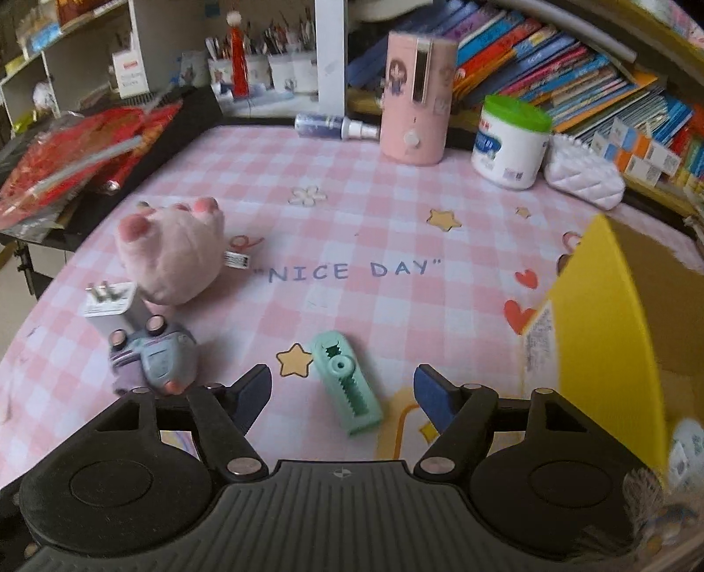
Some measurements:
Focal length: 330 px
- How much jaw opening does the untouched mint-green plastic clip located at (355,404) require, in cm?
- Roughly 2.3cm
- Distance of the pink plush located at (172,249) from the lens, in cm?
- Roughly 19.9cm
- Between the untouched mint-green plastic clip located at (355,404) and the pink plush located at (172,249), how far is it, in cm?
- Roughly 15.5cm
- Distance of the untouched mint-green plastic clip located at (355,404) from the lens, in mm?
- Roughly 188mm
